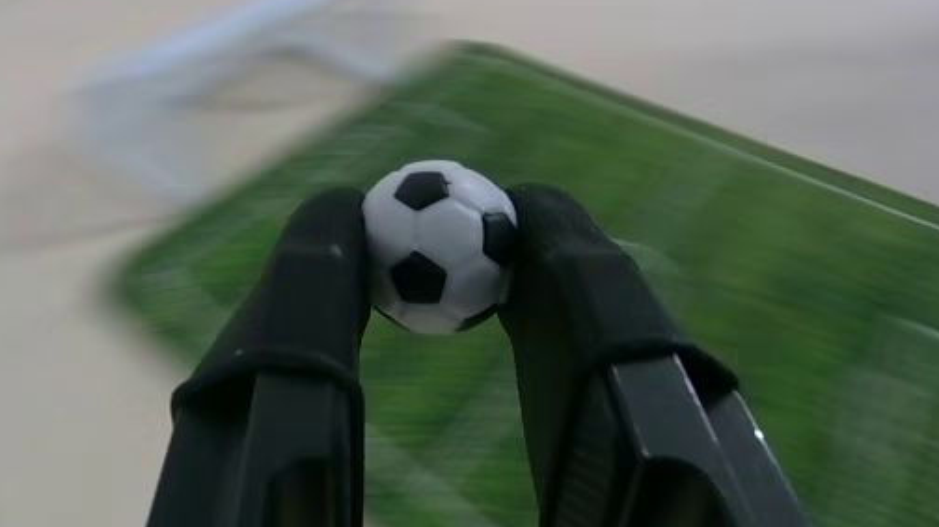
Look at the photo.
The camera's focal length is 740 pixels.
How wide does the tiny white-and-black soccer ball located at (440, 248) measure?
1.6 cm

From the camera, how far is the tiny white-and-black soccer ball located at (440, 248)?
8.7 cm

